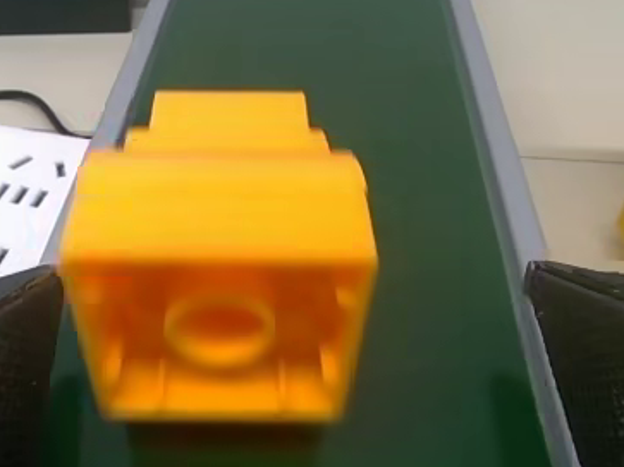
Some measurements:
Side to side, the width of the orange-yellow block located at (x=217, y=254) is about 37mm.
